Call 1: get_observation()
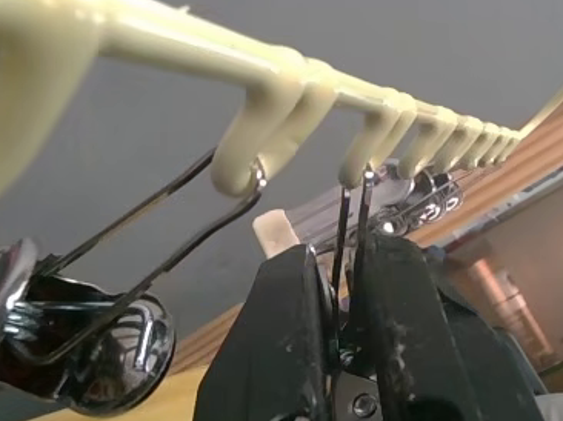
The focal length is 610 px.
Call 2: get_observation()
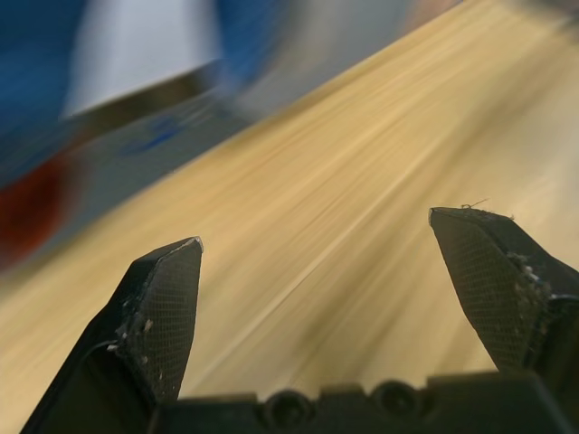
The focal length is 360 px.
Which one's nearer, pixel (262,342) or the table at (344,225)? Pixel (262,342).
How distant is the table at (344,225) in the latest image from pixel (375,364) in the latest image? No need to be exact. The distance is about 0.08 metres.
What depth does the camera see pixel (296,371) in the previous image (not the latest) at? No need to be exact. Roughly 0.07 metres.
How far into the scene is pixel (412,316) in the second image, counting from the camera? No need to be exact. 0.19 metres from the camera.
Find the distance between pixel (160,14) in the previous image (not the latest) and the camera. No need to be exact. Its depth is about 0.07 metres.
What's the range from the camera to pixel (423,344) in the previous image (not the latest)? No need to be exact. Depth: 0.07 metres.
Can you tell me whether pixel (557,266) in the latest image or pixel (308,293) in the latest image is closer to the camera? It's pixel (557,266) in the latest image.
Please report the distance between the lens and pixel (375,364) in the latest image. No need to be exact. Its depth is about 0.18 metres.
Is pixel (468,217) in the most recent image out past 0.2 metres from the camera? no
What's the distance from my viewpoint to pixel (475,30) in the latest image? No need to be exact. Roughly 0.37 metres.
